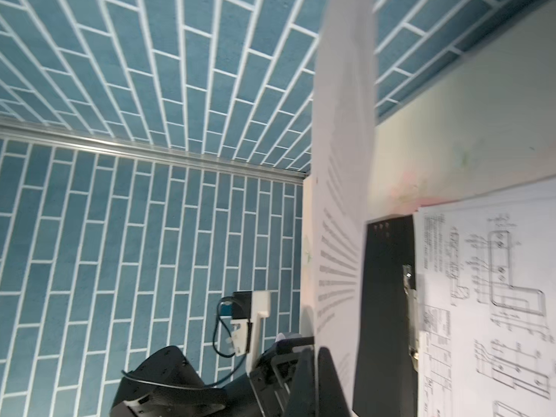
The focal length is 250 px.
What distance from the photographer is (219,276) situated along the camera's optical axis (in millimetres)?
737

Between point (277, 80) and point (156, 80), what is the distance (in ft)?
0.642

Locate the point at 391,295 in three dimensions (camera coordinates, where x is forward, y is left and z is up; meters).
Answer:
(0.371, -0.177, -0.127)

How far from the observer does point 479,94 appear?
0.907 ft

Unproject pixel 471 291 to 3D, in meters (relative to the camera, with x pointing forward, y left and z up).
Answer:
(0.258, -0.219, -0.087)

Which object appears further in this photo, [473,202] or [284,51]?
[284,51]

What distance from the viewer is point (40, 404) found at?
0.595 metres

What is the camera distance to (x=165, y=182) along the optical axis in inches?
28.77

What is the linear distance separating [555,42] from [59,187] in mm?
887

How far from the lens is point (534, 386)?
19.5 cm

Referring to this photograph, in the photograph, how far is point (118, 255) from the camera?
674 millimetres

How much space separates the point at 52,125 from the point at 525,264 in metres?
0.873

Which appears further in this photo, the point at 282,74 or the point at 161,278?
the point at 161,278

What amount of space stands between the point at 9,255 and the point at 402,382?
0.803m

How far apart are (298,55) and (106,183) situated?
0.571 m

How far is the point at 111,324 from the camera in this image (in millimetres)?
649

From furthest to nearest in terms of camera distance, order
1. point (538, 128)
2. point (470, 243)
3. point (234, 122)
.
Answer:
1. point (234, 122)
2. point (470, 243)
3. point (538, 128)

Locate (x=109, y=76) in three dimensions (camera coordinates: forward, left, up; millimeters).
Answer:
(450, 263, 197)

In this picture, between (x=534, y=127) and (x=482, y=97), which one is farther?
(x=482, y=97)

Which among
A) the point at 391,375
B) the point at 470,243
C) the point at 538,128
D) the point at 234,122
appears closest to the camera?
the point at 538,128

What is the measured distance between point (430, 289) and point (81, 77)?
2.000 feet

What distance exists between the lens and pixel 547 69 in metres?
0.214

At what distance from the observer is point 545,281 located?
196mm
